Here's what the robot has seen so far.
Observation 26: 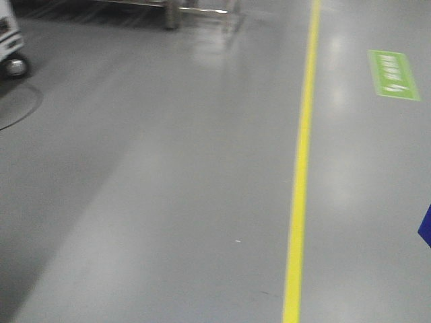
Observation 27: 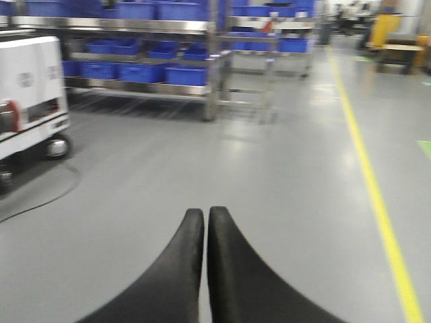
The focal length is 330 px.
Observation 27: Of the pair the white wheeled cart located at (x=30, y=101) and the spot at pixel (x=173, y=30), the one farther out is the spot at pixel (x=173, y=30).
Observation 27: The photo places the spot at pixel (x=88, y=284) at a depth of 4.4 feet.
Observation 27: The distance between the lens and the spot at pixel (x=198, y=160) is 7.9 feet.
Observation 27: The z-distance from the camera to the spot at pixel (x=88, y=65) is 10.8 feet.
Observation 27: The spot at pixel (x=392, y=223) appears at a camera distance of 5.7 feet.
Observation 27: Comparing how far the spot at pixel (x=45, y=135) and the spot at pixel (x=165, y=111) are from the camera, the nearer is the spot at pixel (x=45, y=135).
